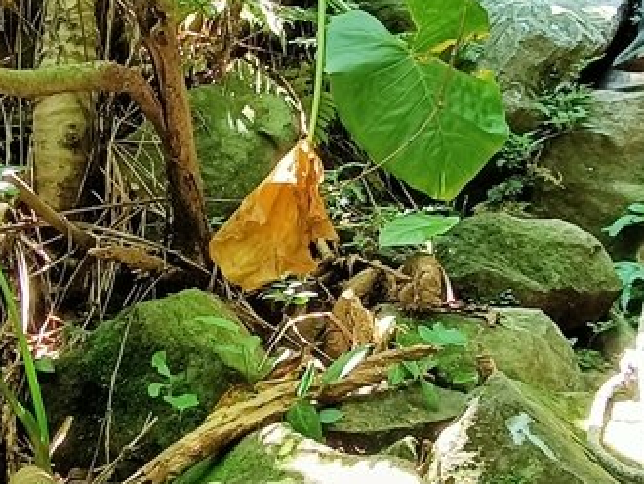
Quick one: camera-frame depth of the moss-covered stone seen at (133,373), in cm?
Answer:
166.3 centimetres or so.
